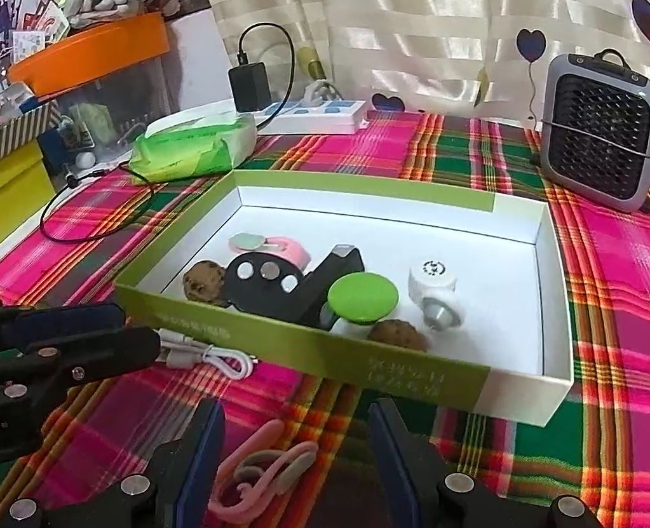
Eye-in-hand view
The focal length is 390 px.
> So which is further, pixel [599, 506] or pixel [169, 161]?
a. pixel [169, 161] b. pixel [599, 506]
a
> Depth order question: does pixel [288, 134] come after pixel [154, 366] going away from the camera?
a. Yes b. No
a
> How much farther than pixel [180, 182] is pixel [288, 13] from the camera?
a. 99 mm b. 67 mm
b
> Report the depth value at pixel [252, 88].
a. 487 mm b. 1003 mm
a
